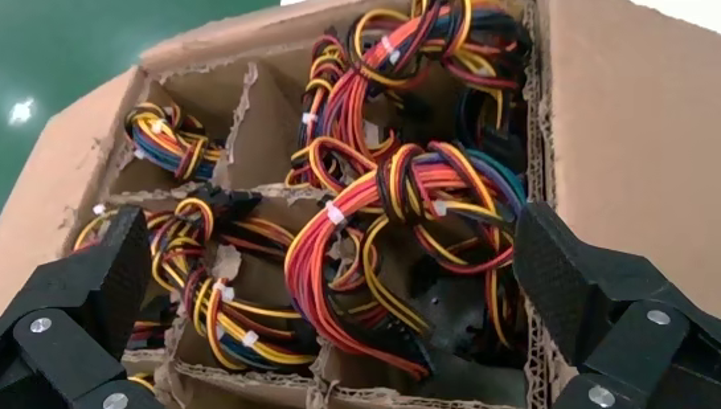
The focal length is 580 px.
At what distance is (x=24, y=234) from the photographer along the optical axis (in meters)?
0.35

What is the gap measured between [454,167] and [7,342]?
6.54 inches

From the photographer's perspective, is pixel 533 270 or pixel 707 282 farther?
pixel 707 282

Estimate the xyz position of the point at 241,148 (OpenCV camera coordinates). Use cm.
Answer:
(-7.0, -3.2, 32.9)

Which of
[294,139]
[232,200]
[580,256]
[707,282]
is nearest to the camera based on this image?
[580,256]

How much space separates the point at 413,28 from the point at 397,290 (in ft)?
0.42

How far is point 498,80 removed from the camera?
0.845 feet

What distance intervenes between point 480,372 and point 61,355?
21.5 centimetres

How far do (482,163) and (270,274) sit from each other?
159mm

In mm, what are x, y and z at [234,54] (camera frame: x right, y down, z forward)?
(-81, -96, 360)

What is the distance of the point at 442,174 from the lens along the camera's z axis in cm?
22.6

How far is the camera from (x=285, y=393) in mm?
253

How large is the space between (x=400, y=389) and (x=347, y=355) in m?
0.04

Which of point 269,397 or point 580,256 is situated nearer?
point 580,256

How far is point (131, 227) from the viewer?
141mm

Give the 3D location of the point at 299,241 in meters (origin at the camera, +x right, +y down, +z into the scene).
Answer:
(-0.025, 0.015, 0.228)

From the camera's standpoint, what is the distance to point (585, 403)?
0.291 ft

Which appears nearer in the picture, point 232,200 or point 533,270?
point 533,270

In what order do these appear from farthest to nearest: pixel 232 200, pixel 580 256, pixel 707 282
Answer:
1. pixel 232 200
2. pixel 707 282
3. pixel 580 256

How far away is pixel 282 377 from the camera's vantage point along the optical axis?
24.7 cm

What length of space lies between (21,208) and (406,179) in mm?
299

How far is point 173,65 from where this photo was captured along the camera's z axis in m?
0.37

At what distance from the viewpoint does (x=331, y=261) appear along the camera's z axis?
0.869 ft
